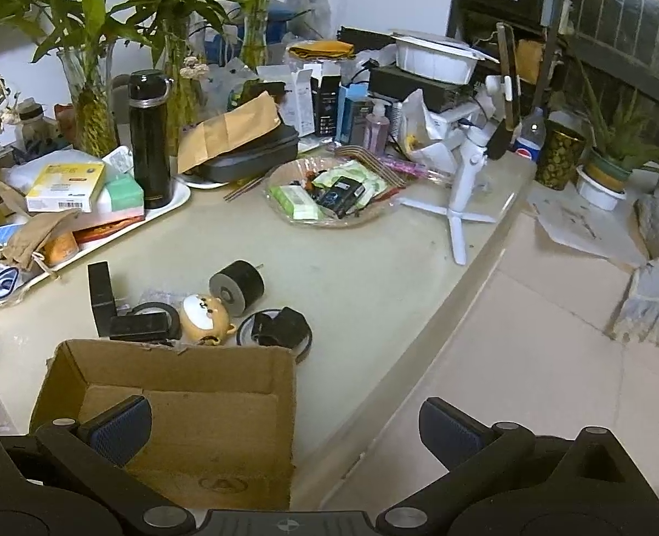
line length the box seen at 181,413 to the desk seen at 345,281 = 0.297 m
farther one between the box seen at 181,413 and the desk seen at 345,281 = The desk
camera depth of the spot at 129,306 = 0.482 m
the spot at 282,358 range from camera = 0.376 m
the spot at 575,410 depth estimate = 0.997 m
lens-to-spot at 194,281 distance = 0.541 m
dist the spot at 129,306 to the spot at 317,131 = 0.655 m
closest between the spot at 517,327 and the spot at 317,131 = The spot at 317,131
